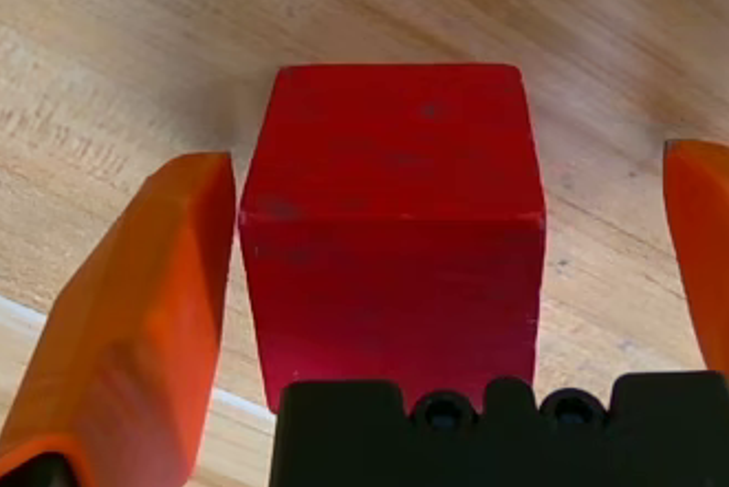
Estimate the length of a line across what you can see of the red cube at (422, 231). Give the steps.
Actual size ≈ 3.8 cm
Edges: (241, 240), (545, 226)
Size in pixels = √((545 − 241)² + (240 − 226)²) = 304 px
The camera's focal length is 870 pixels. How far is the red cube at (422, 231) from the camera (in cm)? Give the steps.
Distance from the camera = focal length × actual size / size in pixels = 870 × 3.8 / 304 = 10.9 cm
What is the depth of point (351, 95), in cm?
13.3
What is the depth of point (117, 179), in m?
0.158
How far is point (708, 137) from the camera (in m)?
0.150
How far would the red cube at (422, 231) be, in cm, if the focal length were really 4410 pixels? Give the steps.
Distance from the camera = focal length × actual size / size in pixels = 4410 × 3.8 / 304 = 55.1 cm
